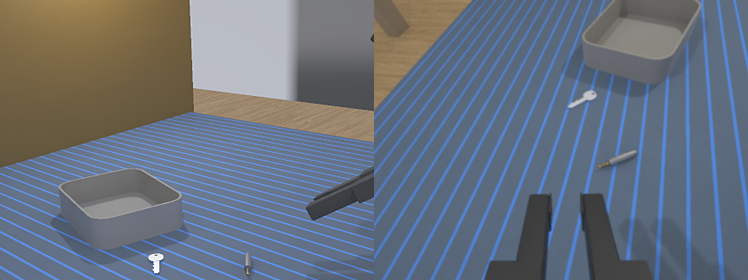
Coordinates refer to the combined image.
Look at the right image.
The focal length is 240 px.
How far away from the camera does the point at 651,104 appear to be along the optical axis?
34.6cm

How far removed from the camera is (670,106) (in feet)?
1.117

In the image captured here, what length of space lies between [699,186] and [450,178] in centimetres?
30.6

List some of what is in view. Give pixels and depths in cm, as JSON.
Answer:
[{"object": "tray", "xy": [641, 36], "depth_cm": 43.4}, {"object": "plug", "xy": [619, 158], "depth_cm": 29.4}, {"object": "key", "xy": [585, 98], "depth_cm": 36.6}]

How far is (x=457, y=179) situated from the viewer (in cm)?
31.7

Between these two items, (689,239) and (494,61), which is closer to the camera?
(689,239)

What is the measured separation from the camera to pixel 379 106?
16.77 inches

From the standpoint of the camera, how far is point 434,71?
464mm

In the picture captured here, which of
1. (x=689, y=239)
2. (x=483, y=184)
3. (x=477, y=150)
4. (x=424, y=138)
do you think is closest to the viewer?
(x=689, y=239)

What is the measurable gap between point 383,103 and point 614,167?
0.423 meters

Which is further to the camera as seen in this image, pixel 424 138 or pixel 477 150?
pixel 424 138

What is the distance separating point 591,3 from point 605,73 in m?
0.233

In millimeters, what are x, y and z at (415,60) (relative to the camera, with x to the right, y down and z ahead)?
(-1329, -723, 2176)

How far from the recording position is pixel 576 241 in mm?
255

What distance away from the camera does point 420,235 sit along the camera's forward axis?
0.279 metres

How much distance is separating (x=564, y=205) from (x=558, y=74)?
0.754 feet

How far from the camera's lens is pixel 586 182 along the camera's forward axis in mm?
291

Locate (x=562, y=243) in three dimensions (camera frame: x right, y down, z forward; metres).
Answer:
(0.001, 0.109, 0.255)
